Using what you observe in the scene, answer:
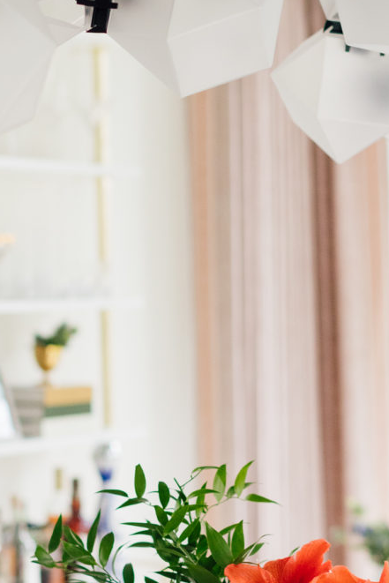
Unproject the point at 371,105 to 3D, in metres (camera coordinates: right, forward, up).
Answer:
(0.23, 2.01, 0.24)

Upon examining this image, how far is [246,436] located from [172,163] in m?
0.91

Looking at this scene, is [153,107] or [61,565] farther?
[153,107]

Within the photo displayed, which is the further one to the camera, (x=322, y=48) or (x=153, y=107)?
(x=153, y=107)

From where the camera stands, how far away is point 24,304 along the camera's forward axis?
412 cm

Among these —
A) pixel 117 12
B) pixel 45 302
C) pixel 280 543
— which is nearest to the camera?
pixel 117 12

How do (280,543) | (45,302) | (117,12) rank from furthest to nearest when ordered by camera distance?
(280,543)
(45,302)
(117,12)

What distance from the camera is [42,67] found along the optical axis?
4.94 feet

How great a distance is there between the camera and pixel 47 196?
4.63m

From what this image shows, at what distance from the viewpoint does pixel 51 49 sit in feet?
4.90

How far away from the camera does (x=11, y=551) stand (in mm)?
4030

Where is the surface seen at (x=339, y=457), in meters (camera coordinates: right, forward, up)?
(0.48, 5.24, -0.55)

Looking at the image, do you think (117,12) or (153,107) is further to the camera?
(153,107)

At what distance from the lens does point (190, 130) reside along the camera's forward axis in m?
5.17

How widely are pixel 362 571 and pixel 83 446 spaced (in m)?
1.15

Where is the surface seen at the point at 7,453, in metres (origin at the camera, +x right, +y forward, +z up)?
(-0.49, 4.12, -0.42)

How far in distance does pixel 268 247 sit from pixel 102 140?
761 millimetres

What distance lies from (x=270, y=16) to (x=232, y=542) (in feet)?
2.06

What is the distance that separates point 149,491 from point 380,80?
2.81 meters

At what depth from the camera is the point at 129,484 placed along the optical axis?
4.80 metres

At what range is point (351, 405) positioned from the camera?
5149mm

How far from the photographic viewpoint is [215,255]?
511 cm

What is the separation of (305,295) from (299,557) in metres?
3.36
